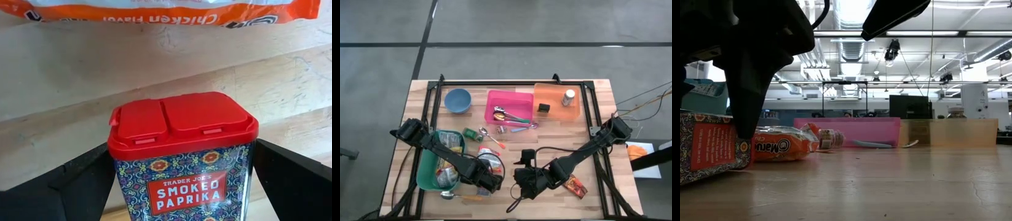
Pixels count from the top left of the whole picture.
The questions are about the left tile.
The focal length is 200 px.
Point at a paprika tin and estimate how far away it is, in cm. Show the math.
Pixel: (182, 153)
Edges: (112, 156), (252, 156)
Size in pixels = 252 - 112 = 140 px
True size ≈ 6.1 cm
Depth = focal length · true size / size in pixels = 200 · 6.1 / 140 = 8.7 cm
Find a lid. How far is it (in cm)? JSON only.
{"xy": [180, 123], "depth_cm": 8.6}
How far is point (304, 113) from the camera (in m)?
0.142
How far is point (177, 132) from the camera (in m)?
0.082
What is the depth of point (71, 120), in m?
0.116
